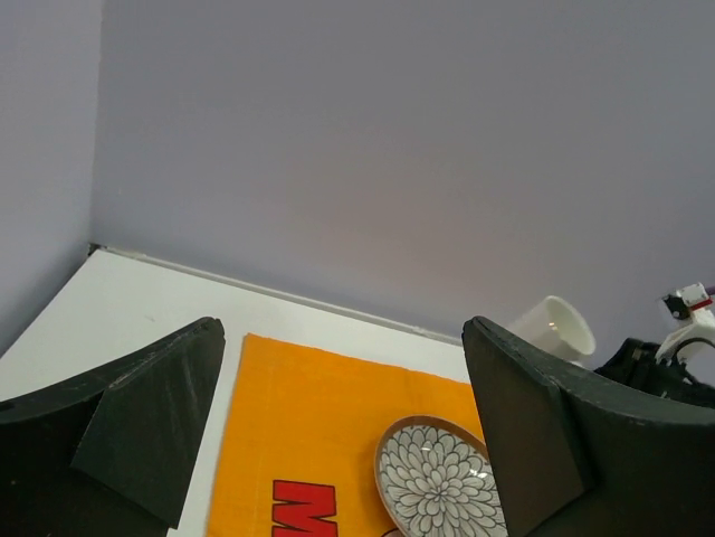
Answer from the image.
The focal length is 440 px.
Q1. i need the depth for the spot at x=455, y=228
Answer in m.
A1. 0.774

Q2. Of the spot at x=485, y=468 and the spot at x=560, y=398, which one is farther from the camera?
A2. spot at x=485, y=468

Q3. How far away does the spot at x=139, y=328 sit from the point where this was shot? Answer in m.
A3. 0.617

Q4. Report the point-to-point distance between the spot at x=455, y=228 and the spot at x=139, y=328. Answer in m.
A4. 0.531

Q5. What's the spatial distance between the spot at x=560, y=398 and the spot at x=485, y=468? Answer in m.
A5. 0.597

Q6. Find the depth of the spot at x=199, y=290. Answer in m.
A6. 0.735

